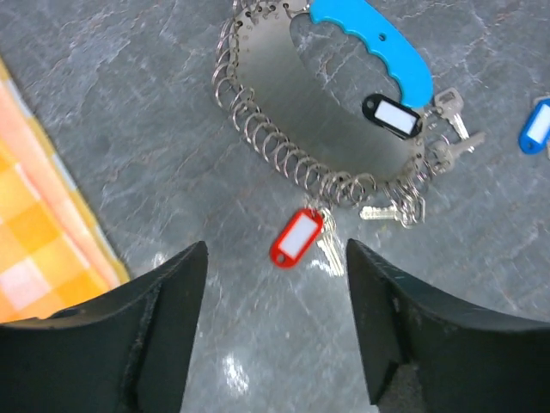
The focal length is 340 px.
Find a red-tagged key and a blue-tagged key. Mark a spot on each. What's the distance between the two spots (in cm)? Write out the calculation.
Red-tagged key: at (304, 227), depth ≈ 24.4 cm
Blue-tagged key: at (535, 133), depth ≈ 27.1 cm
Offset in the image plane ≈ 20.4 cm
Depth offset = 27.1 - 24.4 = 2.7 cm
Distance = sqrt(offset in the image plane^2 + depth offset^2) = sqrt(20.4^2 + 2.7^2) = 20.6 cm
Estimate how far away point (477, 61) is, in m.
0.26
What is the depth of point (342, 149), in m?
0.25
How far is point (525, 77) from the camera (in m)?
0.27
